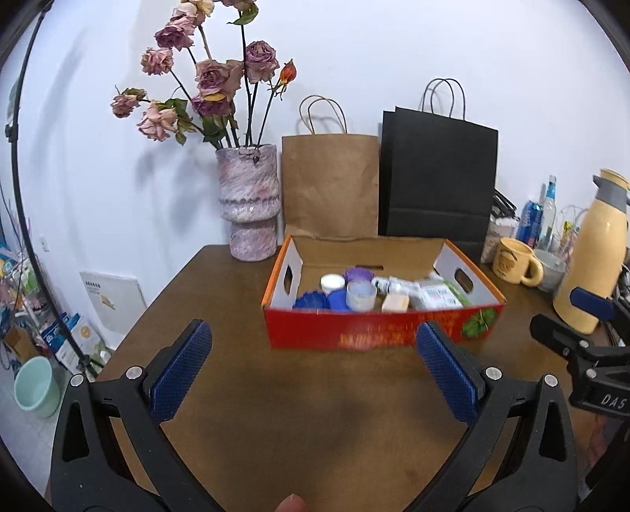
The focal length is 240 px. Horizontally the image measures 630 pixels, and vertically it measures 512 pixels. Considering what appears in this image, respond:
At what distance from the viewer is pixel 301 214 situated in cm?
51.4

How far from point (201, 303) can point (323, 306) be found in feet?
0.663

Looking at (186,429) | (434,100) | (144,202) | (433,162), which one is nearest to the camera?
(186,429)

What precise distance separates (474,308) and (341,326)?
0.172m

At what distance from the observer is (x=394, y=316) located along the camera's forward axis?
254 millimetres

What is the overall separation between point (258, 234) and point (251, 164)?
142mm

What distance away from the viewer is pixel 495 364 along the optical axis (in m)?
0.232

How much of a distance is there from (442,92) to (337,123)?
0.912 feet

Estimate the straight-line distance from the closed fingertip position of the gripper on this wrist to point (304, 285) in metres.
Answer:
0.293

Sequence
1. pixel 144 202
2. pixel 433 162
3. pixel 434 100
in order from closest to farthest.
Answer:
pixel 433 162
pixel 434 100
pixel 144 202

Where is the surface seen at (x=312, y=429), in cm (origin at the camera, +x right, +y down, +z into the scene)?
(0.0, 17.4, 18.8)

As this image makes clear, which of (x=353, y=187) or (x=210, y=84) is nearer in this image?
(x=210, y=84)

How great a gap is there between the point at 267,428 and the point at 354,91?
1.955 ft

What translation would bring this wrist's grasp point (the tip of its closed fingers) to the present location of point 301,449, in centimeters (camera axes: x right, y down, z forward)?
(-1.1, 14.9, 3.7)

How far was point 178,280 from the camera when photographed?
1.405 ft

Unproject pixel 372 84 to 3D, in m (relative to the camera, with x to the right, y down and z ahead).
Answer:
(0.130, -0.362, 0.434)

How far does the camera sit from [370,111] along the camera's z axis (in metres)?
0.462

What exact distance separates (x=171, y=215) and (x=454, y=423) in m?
0.730

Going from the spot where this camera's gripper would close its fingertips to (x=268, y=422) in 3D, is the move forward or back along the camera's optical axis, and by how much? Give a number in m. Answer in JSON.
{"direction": "forward", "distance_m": 0.063}

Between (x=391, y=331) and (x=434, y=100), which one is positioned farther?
(x=434, y=100)

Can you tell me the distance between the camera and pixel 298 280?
1.378 ft

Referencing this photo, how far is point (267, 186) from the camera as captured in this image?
446mm

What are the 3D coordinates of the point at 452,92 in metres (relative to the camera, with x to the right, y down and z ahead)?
(0.333, -0.376, 0.418)

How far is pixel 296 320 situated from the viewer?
26.2cm

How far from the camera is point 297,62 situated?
16.50 inches

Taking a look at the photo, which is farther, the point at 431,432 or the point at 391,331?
the point at 391,331

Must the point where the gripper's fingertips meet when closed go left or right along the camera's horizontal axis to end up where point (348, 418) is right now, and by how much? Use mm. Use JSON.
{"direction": "right", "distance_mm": 36}
